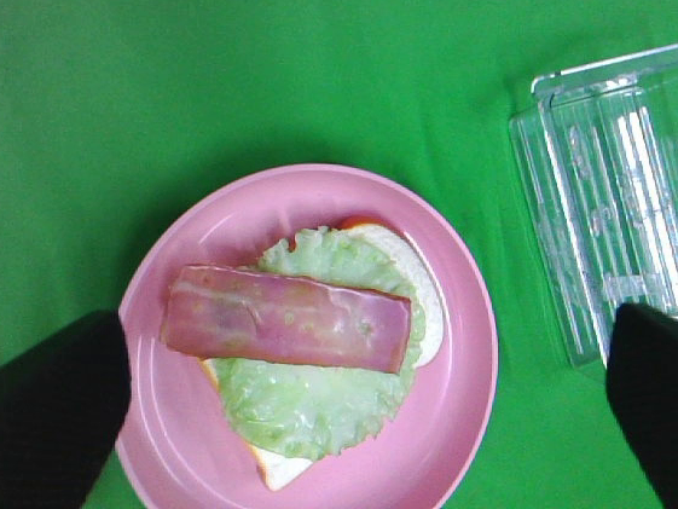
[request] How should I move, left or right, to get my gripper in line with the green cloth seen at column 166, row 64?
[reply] left
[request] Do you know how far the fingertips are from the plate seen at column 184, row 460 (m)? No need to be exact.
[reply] 0.23
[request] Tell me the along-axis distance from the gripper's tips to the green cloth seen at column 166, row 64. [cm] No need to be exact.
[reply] 22
